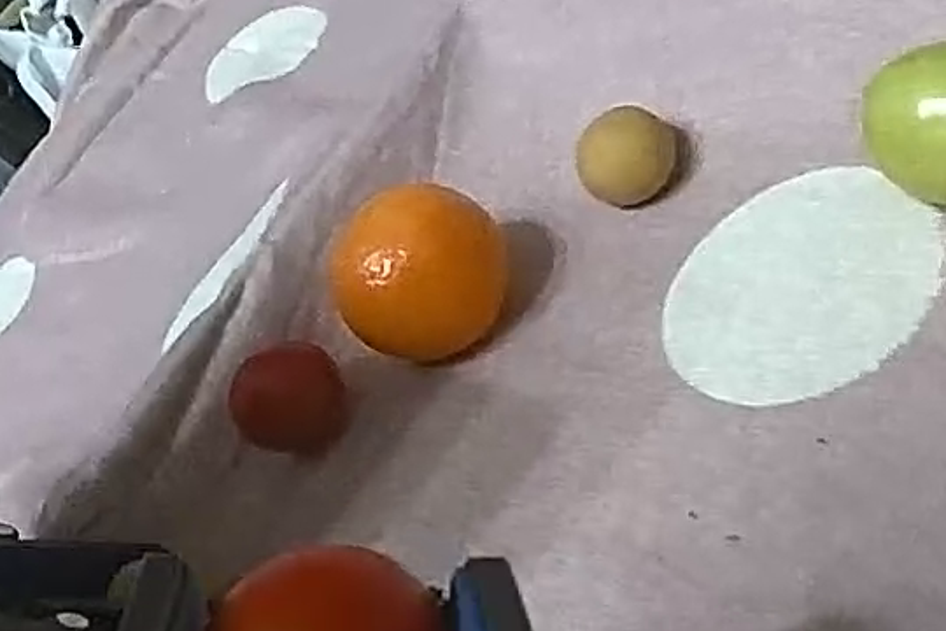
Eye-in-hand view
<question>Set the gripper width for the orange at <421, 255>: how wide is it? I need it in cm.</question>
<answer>4.5 cm</answer>
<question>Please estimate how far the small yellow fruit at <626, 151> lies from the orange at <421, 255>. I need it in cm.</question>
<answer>6.1 cm</answer>
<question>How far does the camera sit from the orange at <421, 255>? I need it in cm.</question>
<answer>26.3 cm</answer>
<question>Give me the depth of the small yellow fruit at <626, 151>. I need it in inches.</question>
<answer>10.6 in</answer>
